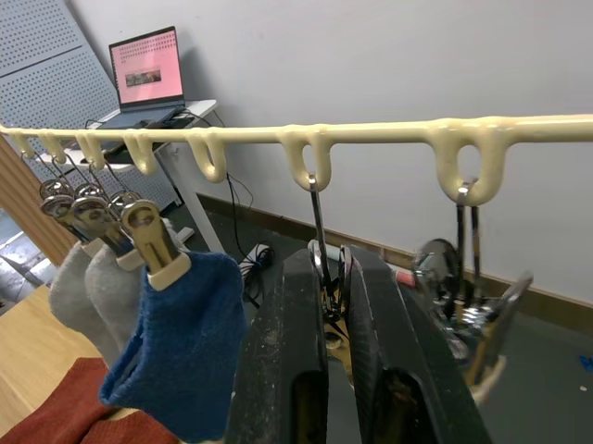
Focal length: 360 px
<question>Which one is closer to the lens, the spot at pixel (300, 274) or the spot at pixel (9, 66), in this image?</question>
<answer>spot at pixel (300, 274)</answer>
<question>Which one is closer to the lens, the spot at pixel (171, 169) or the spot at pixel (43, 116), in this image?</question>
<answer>spot at pixel (171, 169)</answer>
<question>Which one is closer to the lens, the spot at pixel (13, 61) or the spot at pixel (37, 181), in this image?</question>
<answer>spot at pixel (37, 181)</answer>
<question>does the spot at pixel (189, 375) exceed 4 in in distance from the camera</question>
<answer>yes</answer>
